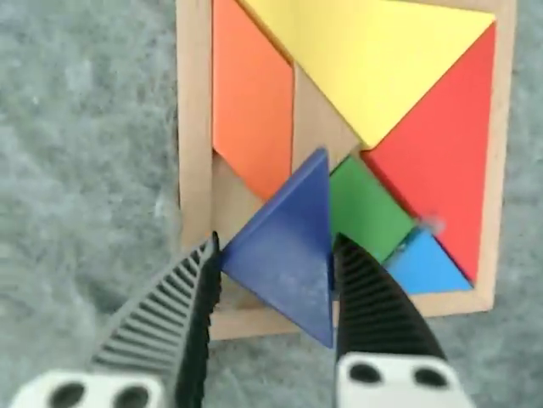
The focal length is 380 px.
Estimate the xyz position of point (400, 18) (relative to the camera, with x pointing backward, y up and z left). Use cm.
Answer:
(-13.0, 6.3, -4.4)

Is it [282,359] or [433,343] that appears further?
[282,359]

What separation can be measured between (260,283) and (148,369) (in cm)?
4.7

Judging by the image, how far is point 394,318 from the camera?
3.55 inches

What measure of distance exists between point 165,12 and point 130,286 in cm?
8.8

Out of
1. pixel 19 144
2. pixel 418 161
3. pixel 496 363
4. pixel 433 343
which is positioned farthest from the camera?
pixel 496 363

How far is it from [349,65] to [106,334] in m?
0.106

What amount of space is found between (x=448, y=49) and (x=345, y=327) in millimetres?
105

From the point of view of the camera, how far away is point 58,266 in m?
0.119

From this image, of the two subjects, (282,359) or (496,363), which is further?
(496,363)

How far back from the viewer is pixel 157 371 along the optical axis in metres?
0.076

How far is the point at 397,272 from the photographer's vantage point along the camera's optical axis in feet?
0.449

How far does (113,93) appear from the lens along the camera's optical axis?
4.66 inches

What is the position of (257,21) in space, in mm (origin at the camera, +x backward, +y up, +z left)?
(-119, 56, 4)

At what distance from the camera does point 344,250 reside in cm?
11.7

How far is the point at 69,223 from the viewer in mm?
119

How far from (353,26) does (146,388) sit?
4.65 inches

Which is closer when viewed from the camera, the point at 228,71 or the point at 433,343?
the point at 433,343

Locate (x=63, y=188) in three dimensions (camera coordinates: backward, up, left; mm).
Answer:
(-117, 5, 63)

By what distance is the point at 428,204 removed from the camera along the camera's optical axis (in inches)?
5.46

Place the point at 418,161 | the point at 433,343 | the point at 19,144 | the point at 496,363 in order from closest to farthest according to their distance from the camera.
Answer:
1. the point at 433,343
2. the point at 19,144
3. the point at 418,161
4. the point at 496,363

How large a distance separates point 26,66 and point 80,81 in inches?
0.59

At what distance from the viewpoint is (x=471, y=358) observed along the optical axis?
161 millimetres
